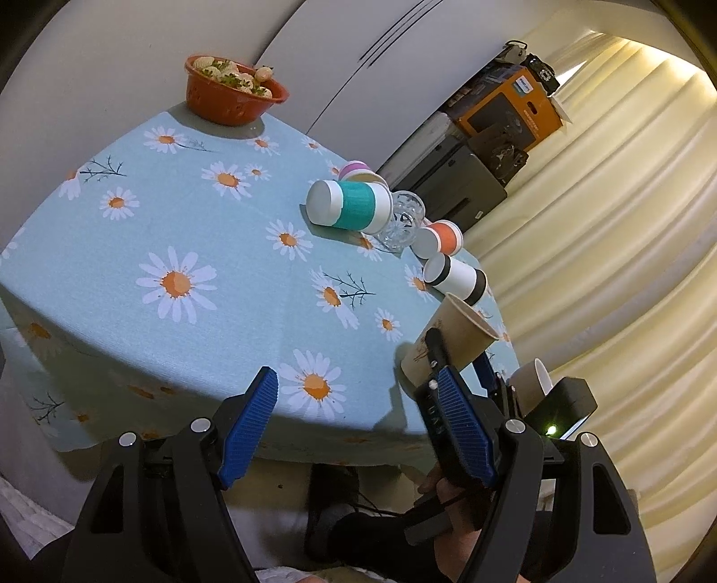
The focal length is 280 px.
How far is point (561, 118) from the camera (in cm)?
98.1
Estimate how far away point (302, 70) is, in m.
1.089
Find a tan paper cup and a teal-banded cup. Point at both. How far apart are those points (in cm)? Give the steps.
Tan paper cup: at (469, 335), depth ≈ 23.2 cm
Teal-banded cup: at (342, 205), depth ≈ 30.0 cm
Offset in the image plane ≈ 18.1 cm
Depth offset = 30.0 - 23.2 = 6.8 cm
Straight-line distance = √(offset in the image plane² + depth offset²) = √(18.1² + 6.8²) = 19.3 cm
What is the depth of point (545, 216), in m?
1.022
